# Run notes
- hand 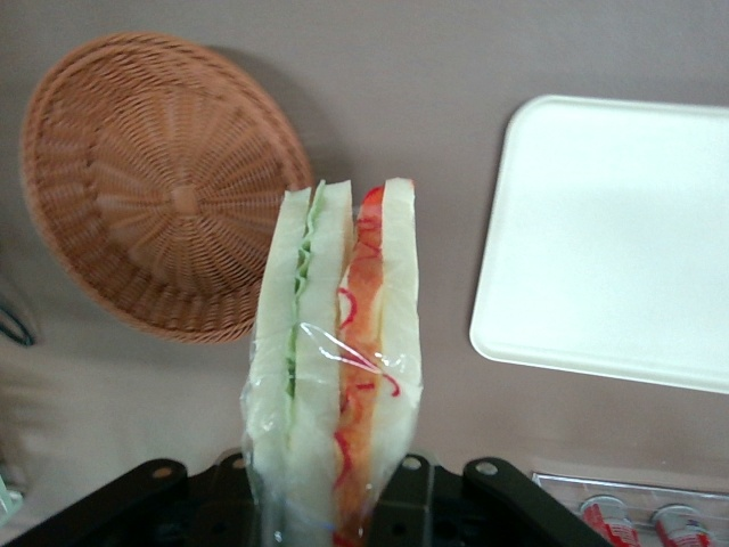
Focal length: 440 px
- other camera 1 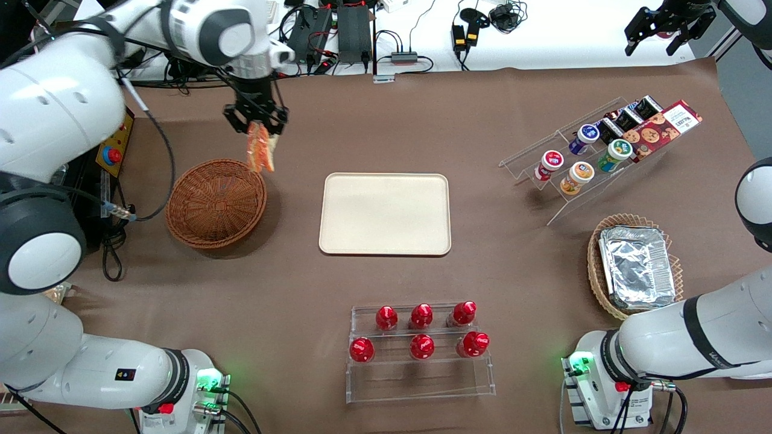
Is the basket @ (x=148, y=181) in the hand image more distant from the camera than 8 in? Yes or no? Yes
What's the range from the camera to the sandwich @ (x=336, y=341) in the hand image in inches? About 4.4 in
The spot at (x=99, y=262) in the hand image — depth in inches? About 18.7 in
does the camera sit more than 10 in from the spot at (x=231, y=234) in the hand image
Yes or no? Yes
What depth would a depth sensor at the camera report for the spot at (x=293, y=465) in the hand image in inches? About 3.9 in
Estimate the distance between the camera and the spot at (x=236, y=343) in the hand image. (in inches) About 21.2 in
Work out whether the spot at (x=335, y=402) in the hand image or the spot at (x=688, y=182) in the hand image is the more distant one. The spot at (x=688, y=182) in the hand image
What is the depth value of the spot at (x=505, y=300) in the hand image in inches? About 17.9 in
